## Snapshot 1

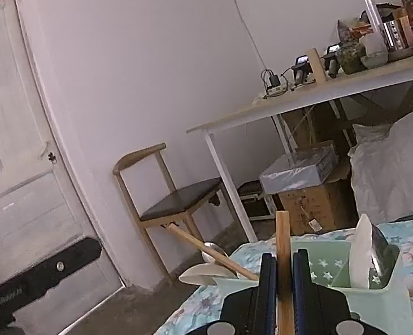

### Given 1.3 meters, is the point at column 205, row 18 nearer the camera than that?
no

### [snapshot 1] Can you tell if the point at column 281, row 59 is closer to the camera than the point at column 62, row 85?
no

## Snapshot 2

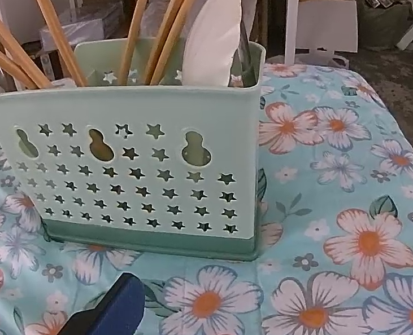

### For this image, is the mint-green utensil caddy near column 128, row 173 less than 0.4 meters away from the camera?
yes

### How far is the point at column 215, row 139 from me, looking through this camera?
0.17 meters or so.

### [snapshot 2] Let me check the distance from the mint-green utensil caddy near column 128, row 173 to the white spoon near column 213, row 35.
roughly 0.09 meters

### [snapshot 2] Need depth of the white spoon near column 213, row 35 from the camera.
It's 0.16 meters away.

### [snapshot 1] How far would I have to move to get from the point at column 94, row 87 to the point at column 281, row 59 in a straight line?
Straight line: 1.43 meters.

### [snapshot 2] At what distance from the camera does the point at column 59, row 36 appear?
The point at column 59, row 36 sits about 0.17 meters away.

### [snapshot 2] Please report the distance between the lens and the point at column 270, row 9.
It's about 1.60 meters away.

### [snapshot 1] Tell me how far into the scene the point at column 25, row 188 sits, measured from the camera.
1.72 meters.

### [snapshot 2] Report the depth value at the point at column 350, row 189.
I'd say 0.27 meters.

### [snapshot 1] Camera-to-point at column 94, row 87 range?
It's roughly 1.88 meters from the lens.

